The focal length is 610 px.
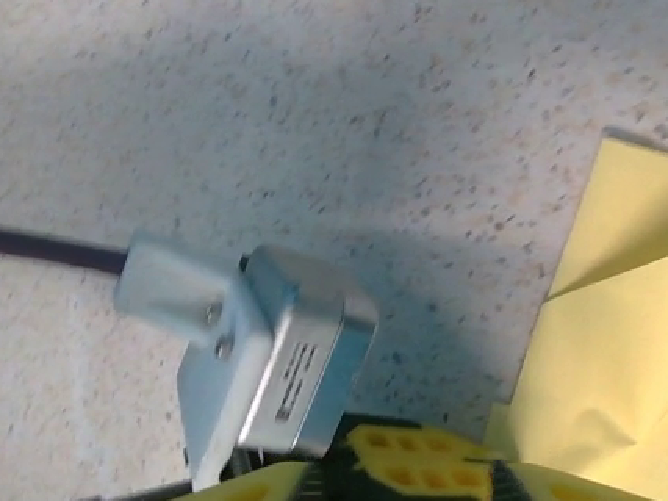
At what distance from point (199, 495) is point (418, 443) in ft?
0.455

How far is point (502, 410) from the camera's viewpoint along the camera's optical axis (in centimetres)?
21.0

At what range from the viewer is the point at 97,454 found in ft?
1.257

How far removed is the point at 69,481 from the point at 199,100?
0.889 ft

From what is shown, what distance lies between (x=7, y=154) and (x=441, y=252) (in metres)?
0.313

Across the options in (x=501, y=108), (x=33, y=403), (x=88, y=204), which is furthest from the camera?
(x=33, y=403)

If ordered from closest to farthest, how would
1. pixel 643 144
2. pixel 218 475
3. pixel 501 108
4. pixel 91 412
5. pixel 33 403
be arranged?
pixel 218 475, pixel 643 144, pixel 501 108, pixel 91 412, pixel 33 403

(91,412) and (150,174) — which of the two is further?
(91,412)

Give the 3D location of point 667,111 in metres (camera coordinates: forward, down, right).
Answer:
(0.168, -0.040, 0.096)

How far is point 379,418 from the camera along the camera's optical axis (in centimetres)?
21.2

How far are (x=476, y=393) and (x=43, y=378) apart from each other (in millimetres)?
311

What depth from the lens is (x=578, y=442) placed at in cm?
19.4

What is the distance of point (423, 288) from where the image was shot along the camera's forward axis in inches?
8.92

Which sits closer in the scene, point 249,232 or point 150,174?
point 249,232

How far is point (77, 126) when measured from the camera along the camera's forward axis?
35.5 centimetres

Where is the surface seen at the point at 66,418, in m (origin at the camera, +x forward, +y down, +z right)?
(0.402, 0.107, -0.168)

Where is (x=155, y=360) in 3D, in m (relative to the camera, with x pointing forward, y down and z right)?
(0.336, 0.059, -0.094)

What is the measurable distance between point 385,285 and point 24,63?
10.93 inches

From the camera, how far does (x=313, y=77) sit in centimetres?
24.8

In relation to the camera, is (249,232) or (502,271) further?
(249,232)

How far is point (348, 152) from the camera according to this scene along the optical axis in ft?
0.791

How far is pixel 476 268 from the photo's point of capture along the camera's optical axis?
0.695ft

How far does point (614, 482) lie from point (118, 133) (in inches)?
11.16
